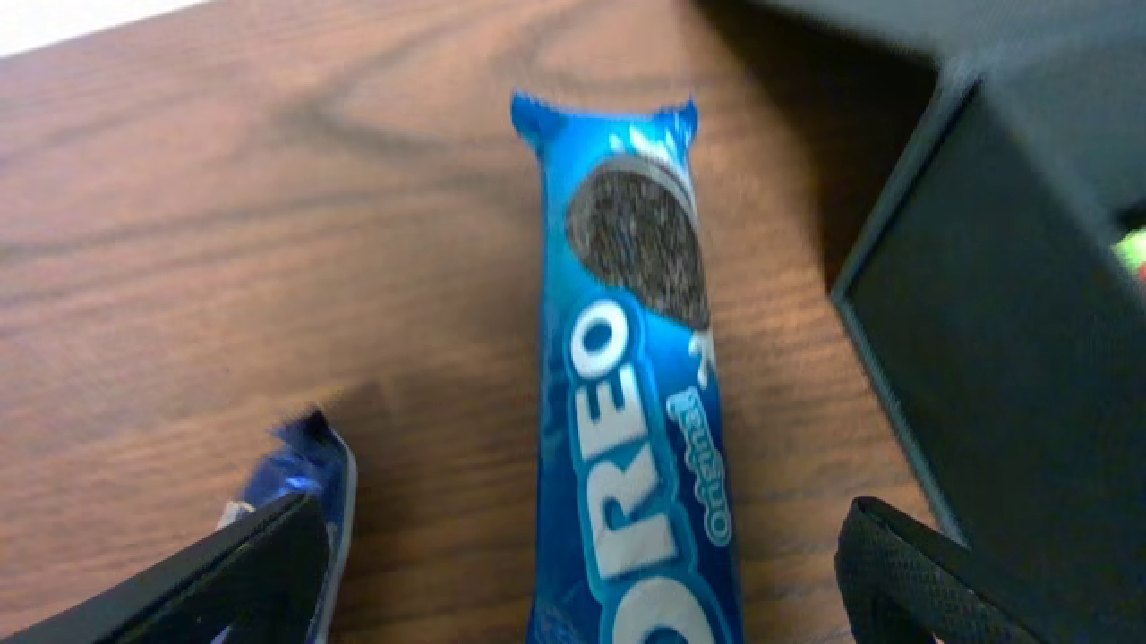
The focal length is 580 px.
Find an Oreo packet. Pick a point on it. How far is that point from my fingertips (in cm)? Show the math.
Where the fingertips would meet: pixel (571, 528), depth ≈ 9.5 cm
Oreo packet: pixel (638, 584), depth ≈ 10.8 cm
Forward = object depth - fingertip depth = 10.8 - 9.5 = 1.3 cm
Right of the fingertips ≈ 1.2 cm
Down from the fingertips ≈ 1.5 cm
Straight-line distance = √(forward² + right² + down²) = √(1.3² + 1.2² + 1.5²) = 2.3 cm
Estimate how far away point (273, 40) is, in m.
0.249
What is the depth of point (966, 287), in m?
0.112
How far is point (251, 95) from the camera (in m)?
0.236
